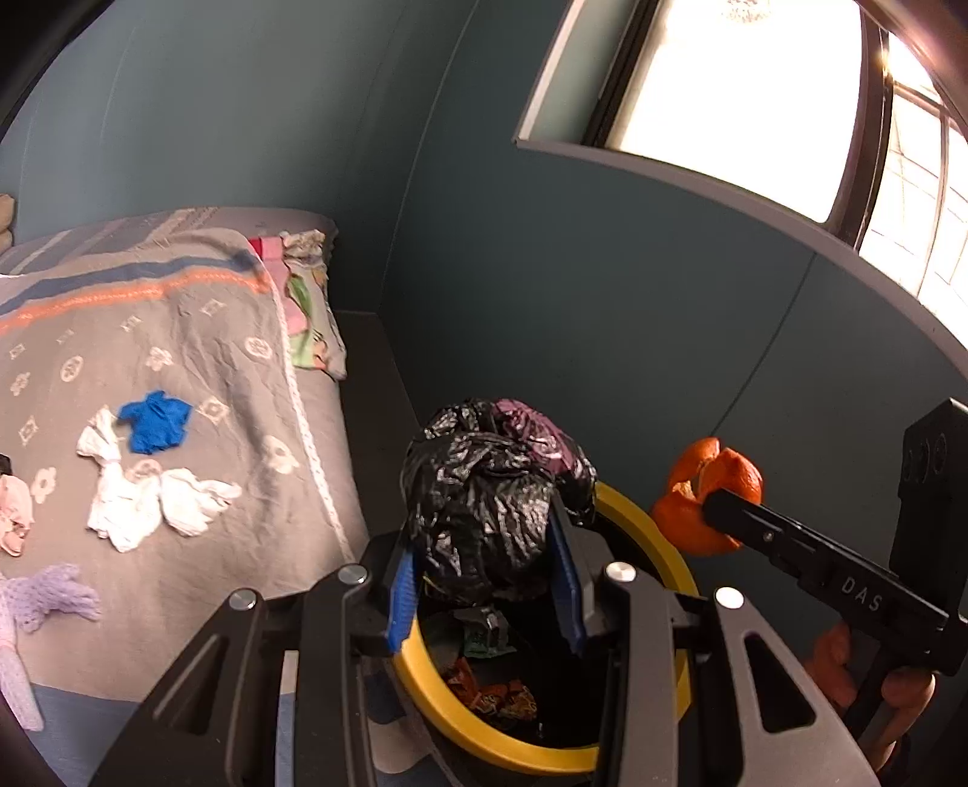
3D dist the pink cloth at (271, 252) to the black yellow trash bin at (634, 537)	835 mm
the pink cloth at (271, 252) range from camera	657 mm
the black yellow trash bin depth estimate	336 mm
